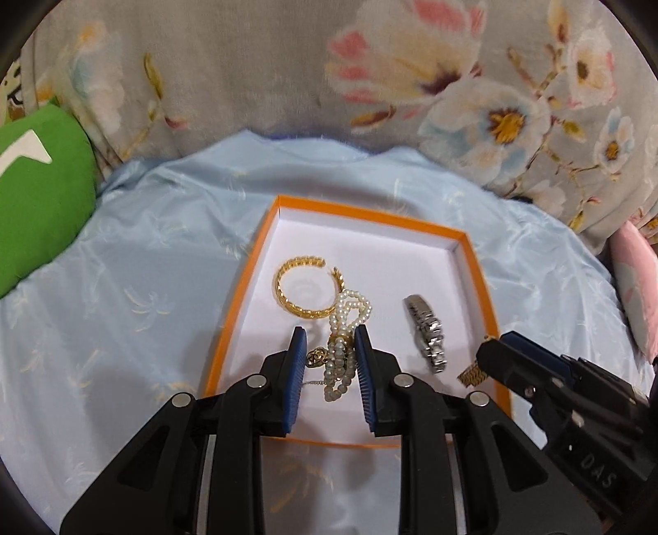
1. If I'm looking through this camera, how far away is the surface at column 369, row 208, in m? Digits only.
0.264
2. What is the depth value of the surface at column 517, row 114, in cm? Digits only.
22.9
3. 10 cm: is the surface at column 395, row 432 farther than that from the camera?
no
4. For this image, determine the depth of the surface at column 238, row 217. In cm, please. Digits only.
24.7
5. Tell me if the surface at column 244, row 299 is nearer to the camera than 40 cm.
yes
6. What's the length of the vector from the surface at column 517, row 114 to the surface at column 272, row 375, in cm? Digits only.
40.5
